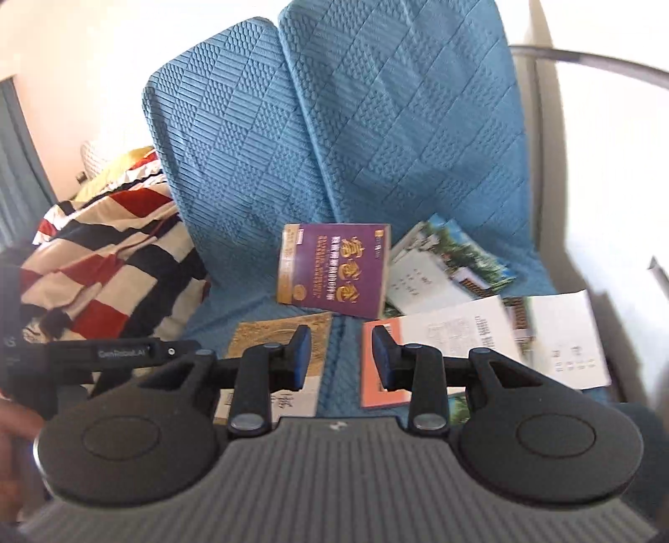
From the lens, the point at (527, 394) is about 2.3 in away.
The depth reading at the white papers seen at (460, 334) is 15.4 in.
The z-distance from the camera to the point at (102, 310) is 18.2 in.
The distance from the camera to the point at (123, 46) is 49.9 in.
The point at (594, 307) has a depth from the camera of 15.5 in.
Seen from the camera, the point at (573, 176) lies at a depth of 16.0 in.
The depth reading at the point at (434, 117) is 17.2 in.
